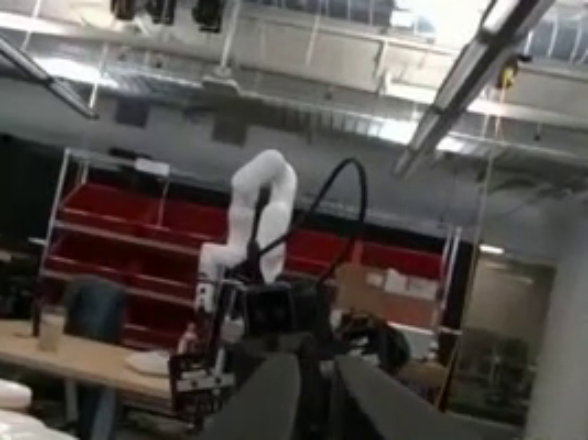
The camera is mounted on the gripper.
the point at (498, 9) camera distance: 344.4 cm
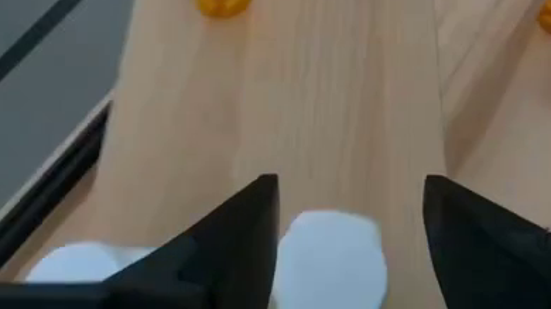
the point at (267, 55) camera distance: 27.9 cm
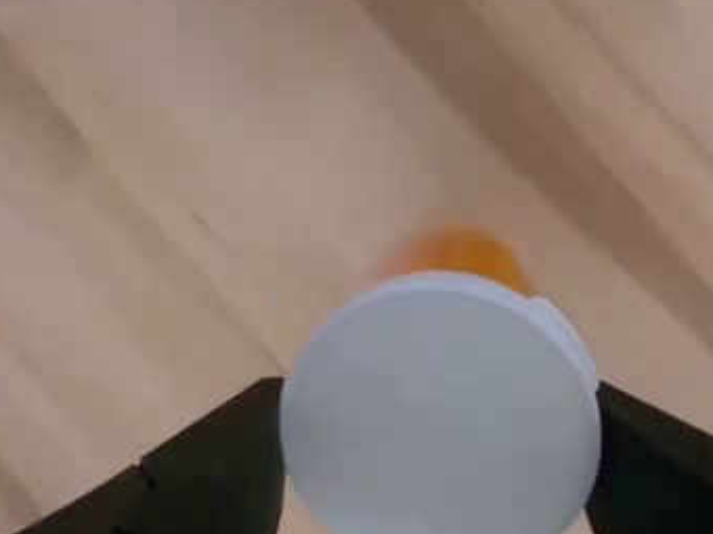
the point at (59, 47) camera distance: 26.0 cm
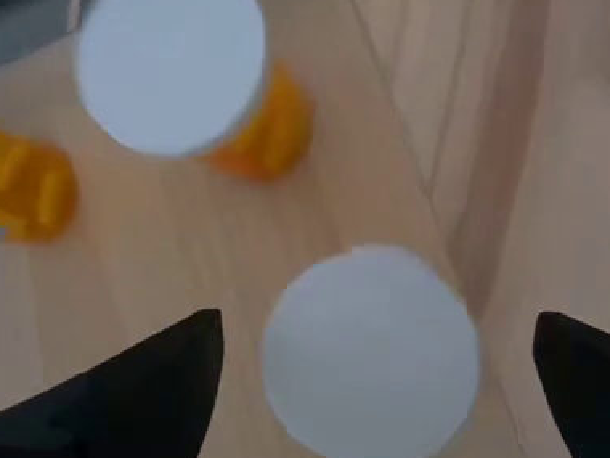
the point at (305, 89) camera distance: 17.8 cm
